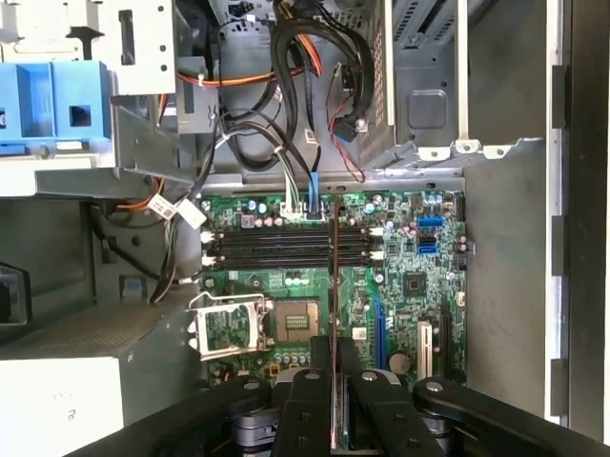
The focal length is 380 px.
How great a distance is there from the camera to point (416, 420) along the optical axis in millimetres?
89

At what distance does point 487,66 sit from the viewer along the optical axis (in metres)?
0.294

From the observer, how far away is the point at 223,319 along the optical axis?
35.1cm

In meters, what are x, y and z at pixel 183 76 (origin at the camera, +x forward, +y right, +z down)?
(0.288, -0.094, -0.120)

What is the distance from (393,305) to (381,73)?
0.680 ft

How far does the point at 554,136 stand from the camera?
19.2 cm

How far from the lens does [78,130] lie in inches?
7.39

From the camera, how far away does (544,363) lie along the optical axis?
20.3 cm

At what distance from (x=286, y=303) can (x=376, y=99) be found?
0.194 meters

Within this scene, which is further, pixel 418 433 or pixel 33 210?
pixel 33 210

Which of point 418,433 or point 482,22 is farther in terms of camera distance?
point 482,22

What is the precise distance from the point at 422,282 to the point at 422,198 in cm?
7.7

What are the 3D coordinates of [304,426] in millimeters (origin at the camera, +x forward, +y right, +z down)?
(86, 0, 44)

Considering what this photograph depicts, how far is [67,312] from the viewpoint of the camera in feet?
1.023

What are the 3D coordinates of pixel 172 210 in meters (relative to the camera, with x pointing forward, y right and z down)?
(0.312, -0.110, -0.018)

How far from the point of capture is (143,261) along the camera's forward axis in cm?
35.6

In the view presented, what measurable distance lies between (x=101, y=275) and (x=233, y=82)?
0.727 ft

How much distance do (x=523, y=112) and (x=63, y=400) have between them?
33.5 centimetres

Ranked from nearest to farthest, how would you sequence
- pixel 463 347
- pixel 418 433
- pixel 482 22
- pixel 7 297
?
pixel 418 433, pixel 7 297, pixel 482 22, pixel 463 347

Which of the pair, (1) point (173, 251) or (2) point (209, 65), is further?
(1) point (173, 251)

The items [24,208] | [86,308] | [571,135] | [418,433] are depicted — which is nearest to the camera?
[418,433]

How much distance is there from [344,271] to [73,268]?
0.239 metres

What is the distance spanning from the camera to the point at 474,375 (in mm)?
343
